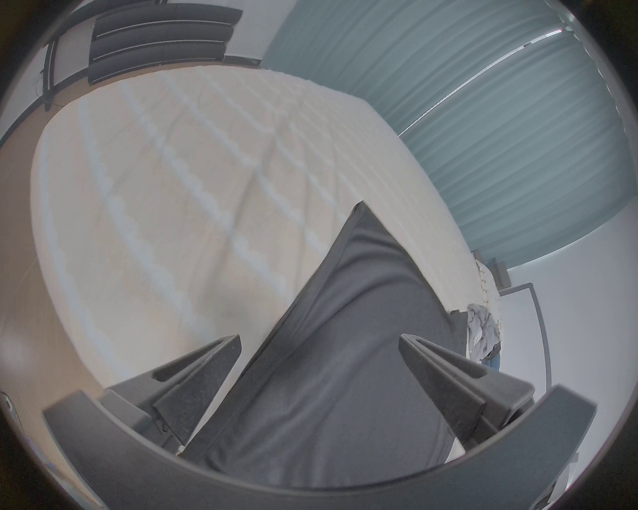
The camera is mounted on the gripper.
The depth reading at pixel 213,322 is 127mm.
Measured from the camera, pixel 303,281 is 191mm away.
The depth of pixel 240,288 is 150mm.
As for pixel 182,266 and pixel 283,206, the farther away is pixel 283,206.
